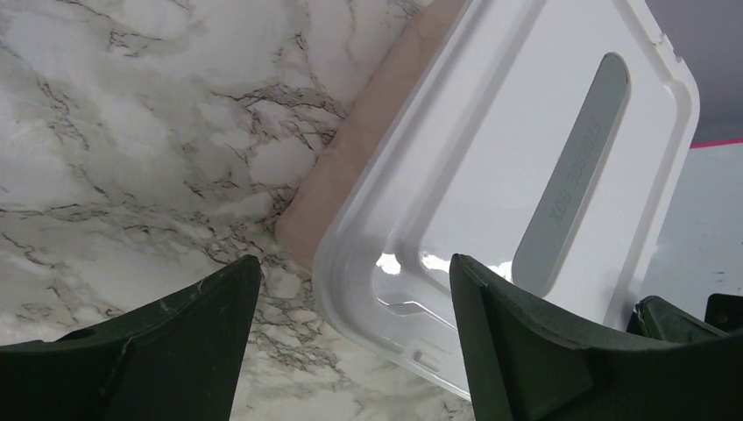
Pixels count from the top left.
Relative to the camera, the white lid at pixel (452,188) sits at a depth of 179 millimetres.
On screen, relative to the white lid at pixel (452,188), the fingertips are lower.
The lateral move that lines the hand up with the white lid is 44 millimetres right.
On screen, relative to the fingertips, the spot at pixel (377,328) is lower.
